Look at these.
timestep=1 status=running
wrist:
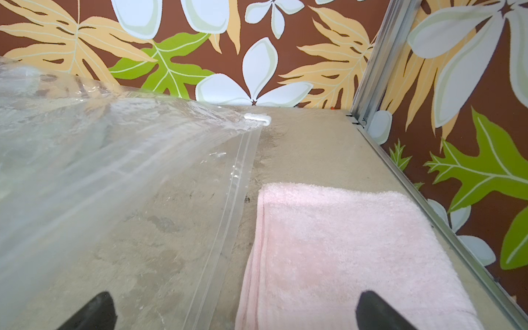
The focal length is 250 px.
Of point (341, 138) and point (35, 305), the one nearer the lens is point (35, 305).
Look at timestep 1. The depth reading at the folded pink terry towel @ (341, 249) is 0.214 metres.
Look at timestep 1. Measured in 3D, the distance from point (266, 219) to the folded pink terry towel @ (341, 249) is 0.066 metres.
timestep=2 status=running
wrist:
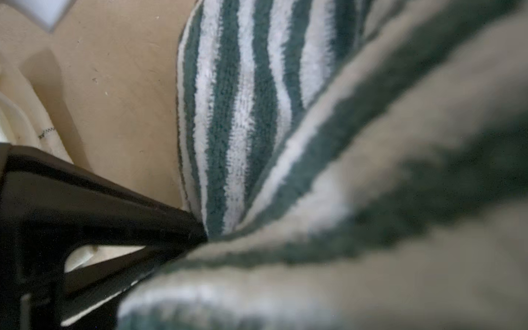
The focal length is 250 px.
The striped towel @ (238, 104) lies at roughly 0.083 metres from the camera.
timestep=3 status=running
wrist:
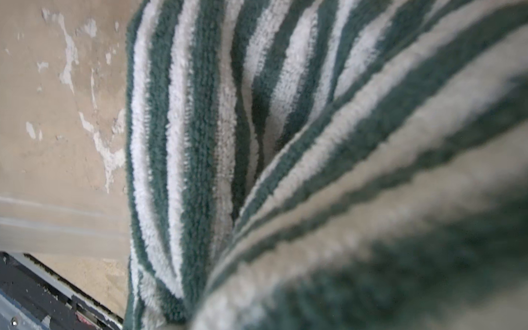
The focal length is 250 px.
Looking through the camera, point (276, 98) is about 0.101 metres away.
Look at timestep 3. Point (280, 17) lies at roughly 0.098 metres from the camera.
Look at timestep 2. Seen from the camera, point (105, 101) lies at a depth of 0.135 metres.
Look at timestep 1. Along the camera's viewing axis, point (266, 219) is 0.224 metres out.
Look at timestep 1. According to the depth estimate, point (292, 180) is 0.318 metres from the camera.
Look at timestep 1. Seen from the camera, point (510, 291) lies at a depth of 0.300 metres.
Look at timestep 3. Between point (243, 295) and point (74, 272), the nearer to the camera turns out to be point (243, 295).
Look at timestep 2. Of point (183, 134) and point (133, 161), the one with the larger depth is point (133, 161).
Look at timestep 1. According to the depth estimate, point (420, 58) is 0.428 metres from the camera.
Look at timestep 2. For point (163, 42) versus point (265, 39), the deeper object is point (163, 42).
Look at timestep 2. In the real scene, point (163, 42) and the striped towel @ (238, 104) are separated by 0.084 metres, point to point.
